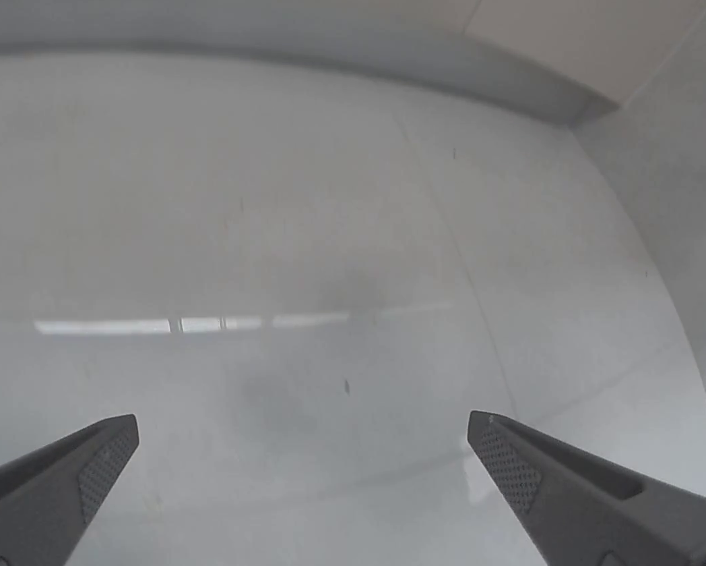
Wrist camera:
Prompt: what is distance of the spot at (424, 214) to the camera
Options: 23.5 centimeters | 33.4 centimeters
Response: 33.4 centimeters

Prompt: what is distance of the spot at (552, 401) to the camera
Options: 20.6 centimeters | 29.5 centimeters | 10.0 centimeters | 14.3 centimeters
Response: 29.5 centimeters

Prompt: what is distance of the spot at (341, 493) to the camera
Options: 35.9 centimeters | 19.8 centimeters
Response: 19.8 centimeters

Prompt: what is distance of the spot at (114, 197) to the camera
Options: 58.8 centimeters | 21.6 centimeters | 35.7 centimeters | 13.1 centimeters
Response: 21.6 centimeters

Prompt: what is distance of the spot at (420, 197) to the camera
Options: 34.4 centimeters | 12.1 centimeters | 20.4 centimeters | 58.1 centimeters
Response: 34.4 centimeters

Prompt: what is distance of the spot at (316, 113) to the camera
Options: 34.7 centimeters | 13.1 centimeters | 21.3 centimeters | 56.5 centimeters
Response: 34.7 centimeters

